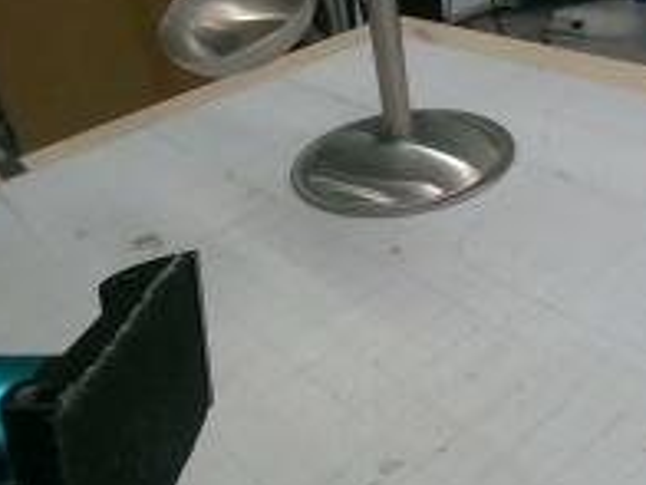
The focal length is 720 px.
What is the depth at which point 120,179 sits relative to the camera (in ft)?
1.749

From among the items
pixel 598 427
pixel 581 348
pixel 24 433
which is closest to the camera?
pixel 24 433

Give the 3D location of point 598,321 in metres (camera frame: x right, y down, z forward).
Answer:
(0.122, 0.035, 0.307)

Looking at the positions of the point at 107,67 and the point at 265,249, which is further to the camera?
the point at 107,67

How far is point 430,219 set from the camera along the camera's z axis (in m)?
0.407

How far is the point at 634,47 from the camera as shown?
7.756ft

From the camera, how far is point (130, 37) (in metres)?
1.866

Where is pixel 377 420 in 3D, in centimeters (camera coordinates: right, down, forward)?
(2.2, 7.2, 28.5)

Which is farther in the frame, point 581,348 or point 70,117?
point 70,117

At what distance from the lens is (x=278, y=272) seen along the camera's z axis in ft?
1.281

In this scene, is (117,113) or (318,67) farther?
(117,113)

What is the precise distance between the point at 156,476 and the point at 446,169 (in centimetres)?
37.4

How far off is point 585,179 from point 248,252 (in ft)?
0.658

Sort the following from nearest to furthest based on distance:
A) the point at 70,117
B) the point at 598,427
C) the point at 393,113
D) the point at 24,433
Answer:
the point at 24,433
the point at 598,427
the point at 393,113
the point at 70,117

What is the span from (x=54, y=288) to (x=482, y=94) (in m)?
0.333

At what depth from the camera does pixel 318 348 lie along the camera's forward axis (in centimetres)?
33.1

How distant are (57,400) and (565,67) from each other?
0.565 meters

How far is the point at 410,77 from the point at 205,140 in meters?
0.179

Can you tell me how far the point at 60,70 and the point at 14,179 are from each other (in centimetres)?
134.2

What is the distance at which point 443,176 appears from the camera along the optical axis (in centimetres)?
43.3

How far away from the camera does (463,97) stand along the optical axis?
21.62 inches

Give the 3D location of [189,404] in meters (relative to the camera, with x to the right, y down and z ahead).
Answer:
(-0.017, 0.021, 0.095)

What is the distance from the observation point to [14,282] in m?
0.437
